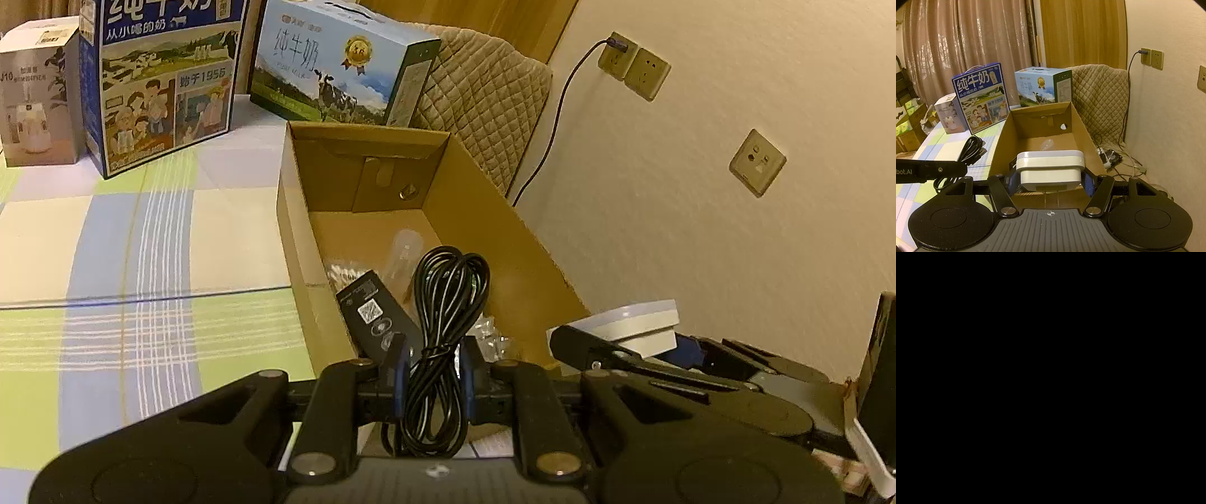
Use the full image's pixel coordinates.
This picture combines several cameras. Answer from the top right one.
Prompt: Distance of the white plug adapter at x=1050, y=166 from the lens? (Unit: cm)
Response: roughly 11.3 centimetres

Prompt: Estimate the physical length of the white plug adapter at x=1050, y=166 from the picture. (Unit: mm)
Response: roughly 54 millimetres

